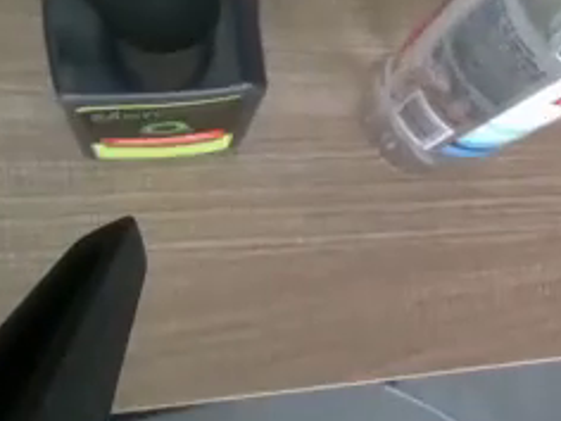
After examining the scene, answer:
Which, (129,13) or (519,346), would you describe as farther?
(519,346)

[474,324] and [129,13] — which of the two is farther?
[474,324]

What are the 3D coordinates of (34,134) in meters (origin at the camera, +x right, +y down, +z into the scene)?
(-0.097, -0.030, 0.330)

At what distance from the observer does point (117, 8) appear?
202 millimetres

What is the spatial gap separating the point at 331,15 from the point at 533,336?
17.6 cm

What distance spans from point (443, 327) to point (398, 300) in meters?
0.025

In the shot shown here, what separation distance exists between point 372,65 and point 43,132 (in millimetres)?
143

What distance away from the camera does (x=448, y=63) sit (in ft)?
0.823

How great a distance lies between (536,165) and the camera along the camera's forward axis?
366 mm

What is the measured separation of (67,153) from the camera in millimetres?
331

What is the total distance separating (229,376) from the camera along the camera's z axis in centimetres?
33.0

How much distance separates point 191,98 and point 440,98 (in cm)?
8.6

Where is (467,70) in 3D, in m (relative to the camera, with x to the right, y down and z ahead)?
(0.059, -0.044, 0.241)

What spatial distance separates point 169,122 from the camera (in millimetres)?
269

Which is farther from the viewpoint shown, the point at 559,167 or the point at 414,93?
the point at 559,167

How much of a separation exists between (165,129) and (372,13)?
0.133m

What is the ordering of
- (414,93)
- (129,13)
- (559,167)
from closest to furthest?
1. (129,13)
2. (414,93)
3. (559,167)

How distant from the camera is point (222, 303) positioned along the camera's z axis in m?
0.334

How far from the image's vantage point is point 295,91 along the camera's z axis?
350 mm

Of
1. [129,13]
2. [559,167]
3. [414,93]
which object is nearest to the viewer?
[129,13]

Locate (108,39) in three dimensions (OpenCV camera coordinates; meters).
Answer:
(-0.048, -0.049, 0.237)

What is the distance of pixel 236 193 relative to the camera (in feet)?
1.117

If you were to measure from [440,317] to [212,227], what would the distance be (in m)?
0.111
